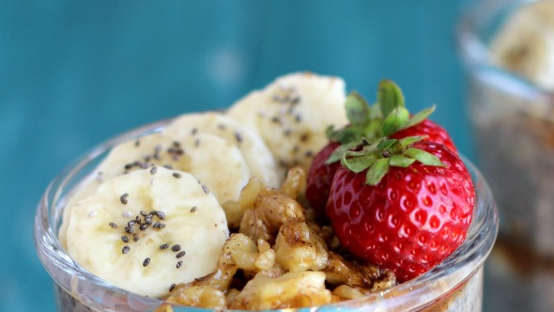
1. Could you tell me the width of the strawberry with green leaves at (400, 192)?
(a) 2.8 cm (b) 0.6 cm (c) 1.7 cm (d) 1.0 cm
a
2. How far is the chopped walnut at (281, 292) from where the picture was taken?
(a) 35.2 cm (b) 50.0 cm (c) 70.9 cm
a
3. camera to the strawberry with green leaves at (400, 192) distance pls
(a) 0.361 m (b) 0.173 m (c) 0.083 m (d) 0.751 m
a
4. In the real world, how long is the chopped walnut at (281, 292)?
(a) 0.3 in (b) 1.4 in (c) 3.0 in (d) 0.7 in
d
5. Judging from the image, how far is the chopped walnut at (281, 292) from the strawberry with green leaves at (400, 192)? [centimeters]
3.1 cm
